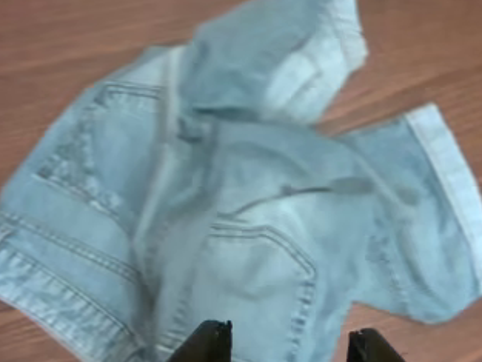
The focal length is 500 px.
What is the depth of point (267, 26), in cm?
45.3
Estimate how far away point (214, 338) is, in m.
0.087
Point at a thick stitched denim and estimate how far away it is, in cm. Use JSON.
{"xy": [187, 213], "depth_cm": 44.9}
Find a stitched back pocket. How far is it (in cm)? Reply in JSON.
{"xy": [251, 274], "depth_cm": 42.8}
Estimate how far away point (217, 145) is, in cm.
43.5
